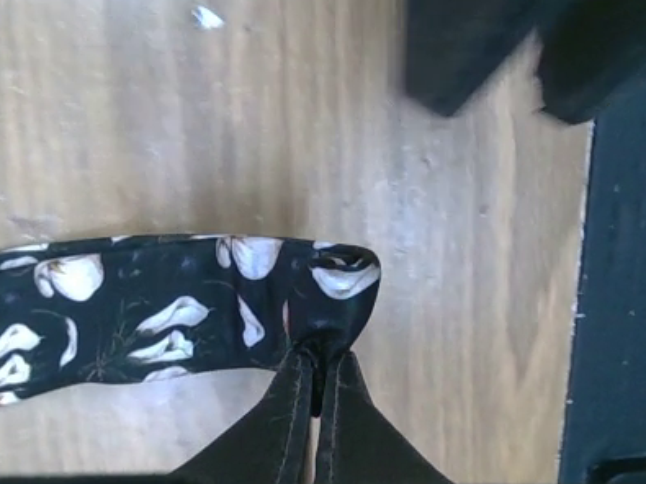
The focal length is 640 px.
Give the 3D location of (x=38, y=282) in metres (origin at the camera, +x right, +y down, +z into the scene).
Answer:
(-0.077, 0.011, 0.176)

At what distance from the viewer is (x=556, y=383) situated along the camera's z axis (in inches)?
8.11

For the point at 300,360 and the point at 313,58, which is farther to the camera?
the point at 313,58

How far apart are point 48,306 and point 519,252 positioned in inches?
5.42

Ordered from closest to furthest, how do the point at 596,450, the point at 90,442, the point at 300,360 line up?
1. the point at 300,360
2. the point at 90,442
3. the point at 596,450

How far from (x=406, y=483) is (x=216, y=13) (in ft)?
0.45

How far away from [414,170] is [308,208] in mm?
33

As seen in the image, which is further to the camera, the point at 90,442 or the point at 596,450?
the point at 596,450

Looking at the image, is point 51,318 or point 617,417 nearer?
point 51,318

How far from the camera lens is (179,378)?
0.630 feet

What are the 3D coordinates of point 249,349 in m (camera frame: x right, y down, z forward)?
(-0.020, 0.030, 0.176)

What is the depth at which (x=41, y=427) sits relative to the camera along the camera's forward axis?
19.0 centimetres

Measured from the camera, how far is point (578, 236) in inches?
7.73

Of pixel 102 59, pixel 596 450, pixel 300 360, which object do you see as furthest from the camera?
pixel 596 450

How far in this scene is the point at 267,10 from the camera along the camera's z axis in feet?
0.57

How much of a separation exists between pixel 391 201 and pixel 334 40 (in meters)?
0.05

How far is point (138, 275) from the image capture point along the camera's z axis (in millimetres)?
178

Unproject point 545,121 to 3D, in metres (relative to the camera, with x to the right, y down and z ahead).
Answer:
(0.066, -0.035, 0.188)

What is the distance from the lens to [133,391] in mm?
191

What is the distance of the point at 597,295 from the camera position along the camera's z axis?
0.20 meters

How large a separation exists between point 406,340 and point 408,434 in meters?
0.03

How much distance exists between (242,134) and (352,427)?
0.11 meters

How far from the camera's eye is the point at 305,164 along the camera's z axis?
0.18 m
